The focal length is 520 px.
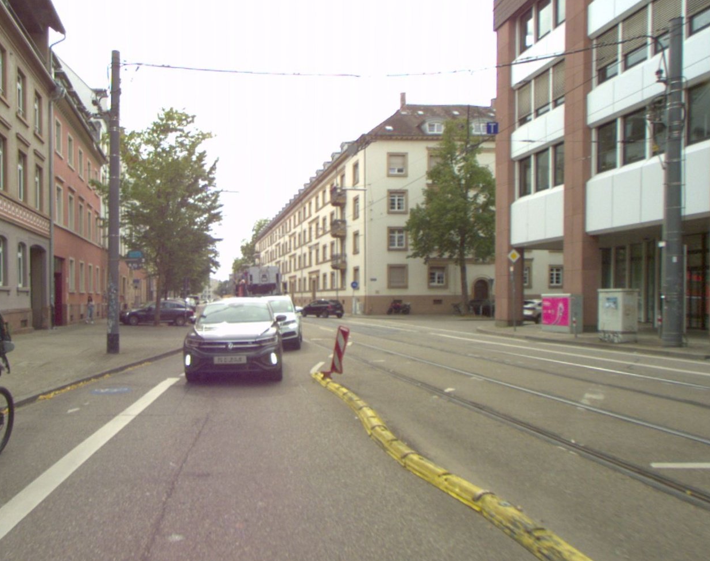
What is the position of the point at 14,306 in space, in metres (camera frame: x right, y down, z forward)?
(-12.44, 0.90, 16.63)

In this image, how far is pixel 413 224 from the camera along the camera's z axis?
137 ft

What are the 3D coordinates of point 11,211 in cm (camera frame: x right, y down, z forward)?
(-1233, -257, 1642)

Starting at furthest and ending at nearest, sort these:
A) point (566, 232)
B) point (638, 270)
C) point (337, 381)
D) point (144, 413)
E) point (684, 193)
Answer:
point (638, 270), point (566, 232), point (684, 193), point (337, 381), point (144, 413)

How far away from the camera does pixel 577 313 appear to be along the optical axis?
22.5 meters

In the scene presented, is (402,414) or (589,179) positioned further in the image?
(589,179)

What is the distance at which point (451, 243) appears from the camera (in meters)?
40.6

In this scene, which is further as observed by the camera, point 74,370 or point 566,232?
point 566,232

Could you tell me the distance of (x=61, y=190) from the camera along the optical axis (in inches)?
921

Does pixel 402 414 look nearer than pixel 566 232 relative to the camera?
Yes

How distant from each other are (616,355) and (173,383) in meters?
13.0

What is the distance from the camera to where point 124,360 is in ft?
40.2

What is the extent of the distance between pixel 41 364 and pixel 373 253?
36.9 metres

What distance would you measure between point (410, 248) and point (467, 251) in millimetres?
4947

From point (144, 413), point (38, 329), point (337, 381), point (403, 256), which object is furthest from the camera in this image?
point (403, 256)

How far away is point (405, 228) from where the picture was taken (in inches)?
1701

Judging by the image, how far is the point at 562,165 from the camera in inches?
1143

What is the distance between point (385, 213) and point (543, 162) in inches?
773

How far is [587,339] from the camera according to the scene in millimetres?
21314

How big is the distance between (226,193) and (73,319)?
12.5m

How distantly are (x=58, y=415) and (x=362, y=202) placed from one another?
42.3m

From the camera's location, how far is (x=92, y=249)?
30.2 meters

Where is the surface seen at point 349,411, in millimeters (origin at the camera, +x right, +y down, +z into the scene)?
(-160, 1816, 7343)
